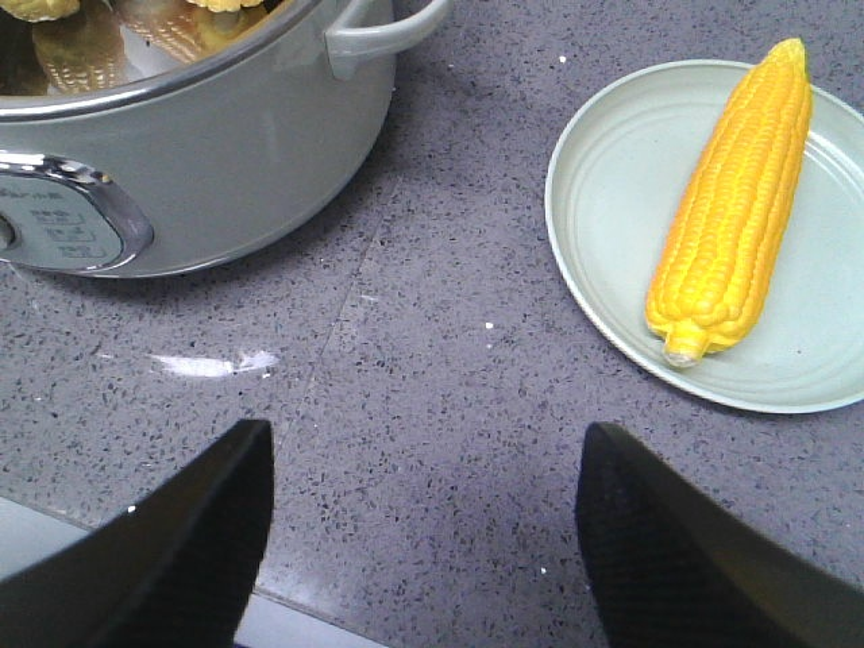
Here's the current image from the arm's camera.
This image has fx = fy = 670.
- How much left-right adjustment before the fingers are lined up with the plate at (623, 162)?
- Right: 4.2 in
- camera image wise should i go up or down to be aiming at the pot at (166, 169)
- Up
- how far ahead of the gripper tips is the pot at (166, 169) along its axis
- 5.8 in
- State whether the cob at (709, 284) appears left or right of the gripper.
- Right
- Vertically, in the gripper's view, how far is the plate at (623, 162) from the jaws' center line?
- Up: 0.4 in
- gripper to the pot at (166, 169): go left or go right?
- Left
